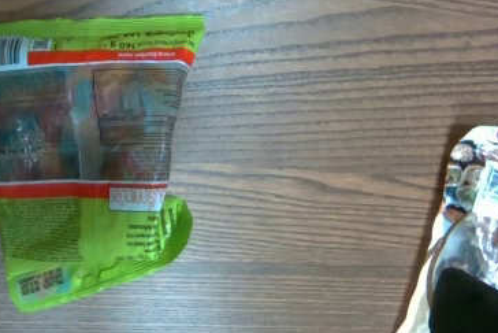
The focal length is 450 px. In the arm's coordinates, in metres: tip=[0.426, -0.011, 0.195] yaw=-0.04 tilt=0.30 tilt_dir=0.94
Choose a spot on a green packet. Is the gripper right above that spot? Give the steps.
Green packet: pixel (75, 80)
Spot straight below the gripper: (140, 140)
Offset right in the picture ≈ -0.033 m
Offset up in the picture ≈ 0.031 m
Picture right, in the arm's axes = (cos(yaw), sin(yaw)) = (cos(-0.04), sin(-0.04)) = (0.999, -0.040)
Picture up, in the arm's axes = (-sin(yaw), cos(yaw)) = (0.040, 0.999)
Move = offset right × picture right + offset up × picture up = -0.033 × (0.999, -0.040) + 0.031 × (0.040, 0.999) = (-0.032, 0.032) m
New position = tip + move = (0.426, -0.011) + (-0.032, 0.032) = (0.394, 0.021) m
Distance to move = √((-0.032)² + 0.032²) = 0.045 m
Lined up (within 0.02 m)? 0.045 ≥ 0.02, so no
